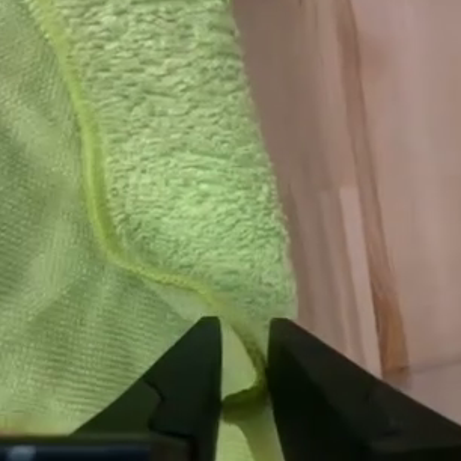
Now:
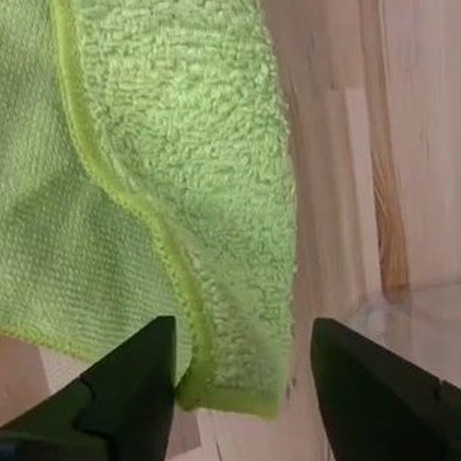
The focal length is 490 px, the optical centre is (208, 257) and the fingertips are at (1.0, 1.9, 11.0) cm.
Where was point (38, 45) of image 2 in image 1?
[61, 169]
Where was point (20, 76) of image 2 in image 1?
[44, 196]
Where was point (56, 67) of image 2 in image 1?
[81, 182]
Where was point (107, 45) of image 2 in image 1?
[128, 164]
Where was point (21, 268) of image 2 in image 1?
[42, 373]
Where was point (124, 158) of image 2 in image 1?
[142, 257]
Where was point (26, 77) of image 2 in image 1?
[49, 197]
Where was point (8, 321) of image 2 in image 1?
[28, 422]
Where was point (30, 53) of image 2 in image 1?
[54, 176]
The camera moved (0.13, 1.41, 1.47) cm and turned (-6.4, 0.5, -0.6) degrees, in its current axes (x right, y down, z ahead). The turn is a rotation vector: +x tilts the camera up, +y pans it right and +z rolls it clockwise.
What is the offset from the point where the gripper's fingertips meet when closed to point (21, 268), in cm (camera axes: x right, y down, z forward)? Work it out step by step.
Same point in image 1: (42, 373)
Lens distortion: small
With the camera's turn undone = (42, 373) rotated by (6.4, -0.5, 0.6) degrees = (40, 315)
Shift in y = 315 − 268 = 47 px
Pixels from centre = 315 − 257 = 58 px
Depth = (focal length × move down − pixels from centre × move ahead) / shift = (490 × 1.41 − 58 × 1.47) / 47 = (690.9 − 85.26) / 47 = 605.64 / 47 = 12.9 cm
Right of the camera = (x − centre x) × depth / focal length = (21 − 208) × 12.9 / 490 = -4.9 cm
Down from the camera = (y − centre y) × depth / focal length = (268 − 257) × 12.9 / 490 = 0.3 cm
Offset = (right, down, depth) − fingertips = (-4.9, 0.3, 12.9) − (1.0, 1.9, 11.0) = (-5.9, -1.6, 1.9) cm
Is that point where the fingertips would close? no
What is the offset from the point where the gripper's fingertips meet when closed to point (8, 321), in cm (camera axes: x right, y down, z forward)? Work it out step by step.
Same point in image 1: (28, 422)
Lens distortion: small
With the camera's turn undone = (28, 422) rotated by (6.4, -0.5, 0.6) degrees = (27, 362)
Shift in y = 362 − 321 = 41 px
Pixels from centre = 362 − 257 = 105 px
Depth = (focal length × move down − pixels from centre × move ahead) / shift = (490 × 1.41 − 105 × 1.47) / 41 = (690.9 − 154.35) / 41 = 536.55 / 41 = 13.1 cm
Right of the camera = (x − centre x) × depth / focal length = (8 − 208) × 13.1 / 490 = -5.3 cm
Down from the camera = (y − centre y) × depth / focal length = (321 − 257) × 13.1 / 490 = 1.7 cm
Offset = (right, down, depth) − fingertips = (-5.3, 1.7, 13.1) − (1.0, 1.9, 11.0) = (-6.3, -0.2, 2.1) cm
Is that point where the fingertips would close? no
